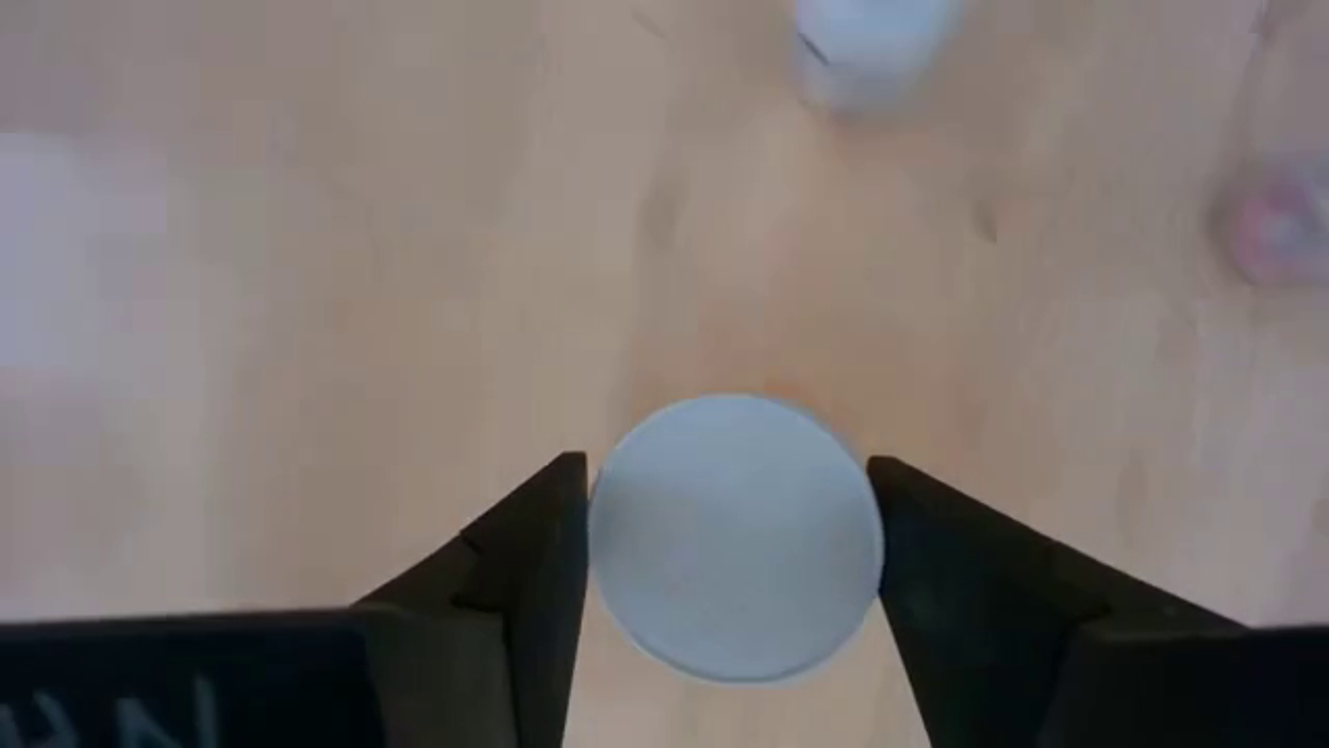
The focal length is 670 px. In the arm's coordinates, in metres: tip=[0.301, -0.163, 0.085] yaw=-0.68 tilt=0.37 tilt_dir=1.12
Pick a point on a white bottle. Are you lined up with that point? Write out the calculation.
White bottle: at (869, 40)
Where the gripper would land: (732, 498)
Gap right in the picture: about 0.026 m
Gap up in the picture: about 0.083 m
Picture right, in the arm's axes = (cos(yaw), sin(yaw)) = (cos(-0.68), sin(-0.68)) = (0.778, -0.629)
Picture up, in the arm's axes = (-sin(yaw), cos(yaw)) = (0.629, 0.778)
Move = gap right * picture right + gap up * picture up = 0.026 * (0.778, -0.629) + 0.083 * (0.629, 0.778) = (0.072, 0.048) m
Target = tip + move = (0.301, -0.163) + (0.072, 0.048) = (0.373, -0.115) m
Length of the move = sqrt(0.072^2 + 0.048^2) = 0.087 m
Lined up (within 0.02 m)? 0.087 >= 0.02, so no
